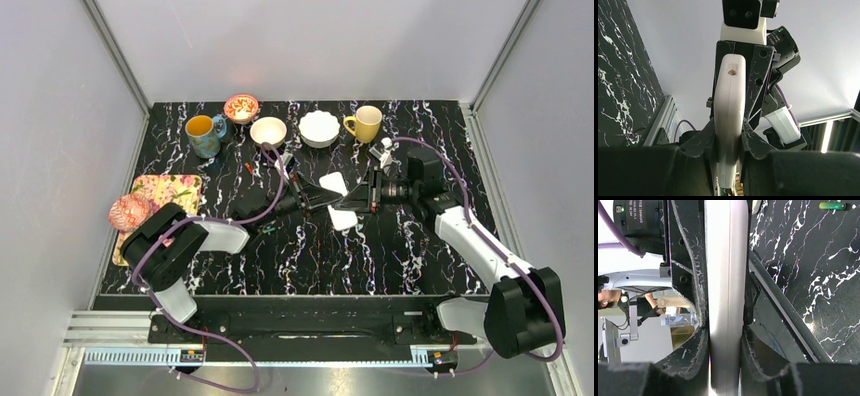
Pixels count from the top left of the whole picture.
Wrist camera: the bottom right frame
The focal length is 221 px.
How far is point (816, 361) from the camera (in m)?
0.373
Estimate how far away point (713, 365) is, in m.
0.114
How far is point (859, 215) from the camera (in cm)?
29.2
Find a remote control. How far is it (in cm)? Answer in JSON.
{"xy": [726, 244], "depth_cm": 9.2}
